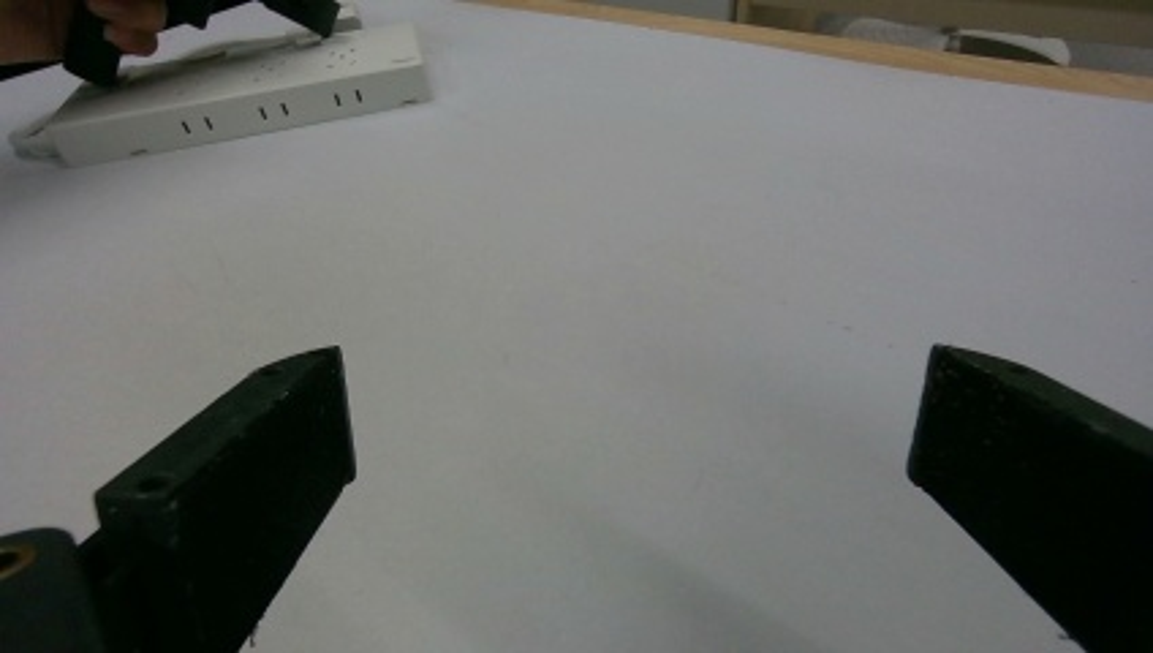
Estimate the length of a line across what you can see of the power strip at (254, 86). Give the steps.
Actual span: about 21.1 cm
Edge pixels: (42, 126), (419, 56)
Span in the image = sqrt((419 - 42)^2 + (126 - 56)^2) = 383 px
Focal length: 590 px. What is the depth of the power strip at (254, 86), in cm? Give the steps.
Depth = focal length * actual span / span in the image = 590 * 21.1 / 383 = 32.5 cm
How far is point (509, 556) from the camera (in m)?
0.153
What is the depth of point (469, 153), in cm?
31.6
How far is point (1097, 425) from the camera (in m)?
0.067
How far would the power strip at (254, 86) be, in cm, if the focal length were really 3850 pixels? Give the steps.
Depth = focal length * actual span / span in the image = 3850 * 21.1 / 383 = 212.1 cm
